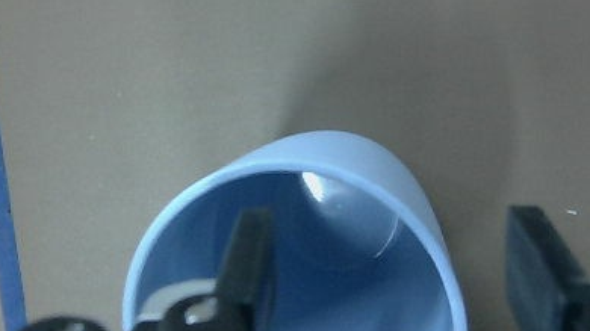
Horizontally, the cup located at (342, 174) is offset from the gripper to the left.
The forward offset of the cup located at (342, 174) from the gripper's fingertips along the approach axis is 18 mm.
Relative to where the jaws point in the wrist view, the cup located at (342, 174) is 12 mm up.
